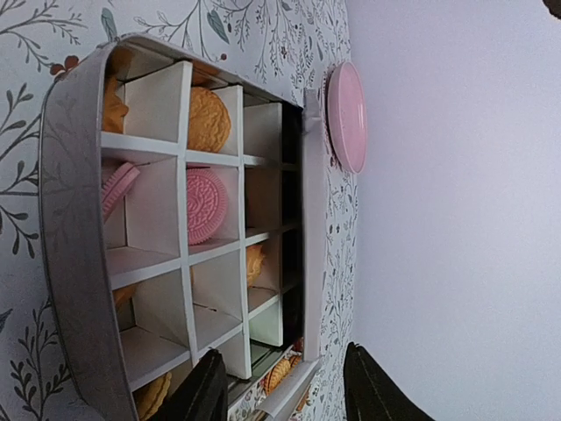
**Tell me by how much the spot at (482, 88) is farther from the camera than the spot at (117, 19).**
Relative to the camera, the spot at (482, 88) is deeper than the spot at (117, 19) by 363 millimetres.

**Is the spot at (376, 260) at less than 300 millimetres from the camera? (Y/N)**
N

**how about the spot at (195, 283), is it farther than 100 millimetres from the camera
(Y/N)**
Y

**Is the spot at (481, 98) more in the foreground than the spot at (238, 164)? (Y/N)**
N

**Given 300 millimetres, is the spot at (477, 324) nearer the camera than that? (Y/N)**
N

